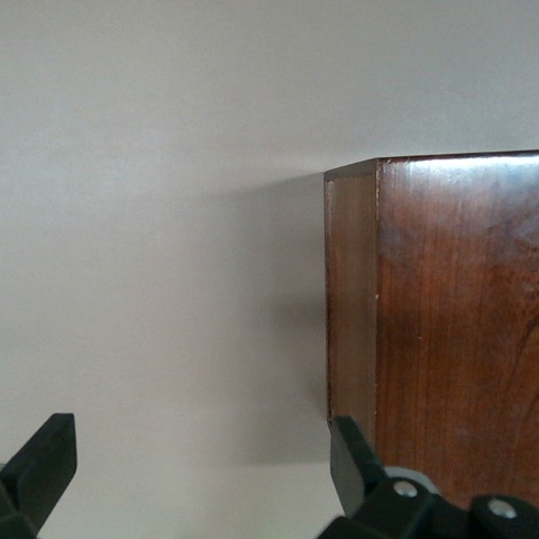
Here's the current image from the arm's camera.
How far left/right must the TCP travel to sit in line with the box seen at [474, 327]? Answer in inches.
Roughly 9 inches right.
If we only count the gripper's forward direction, how far is the box seen at [474, 327] from the fingertips? Answer in inches.
About 8 inches.
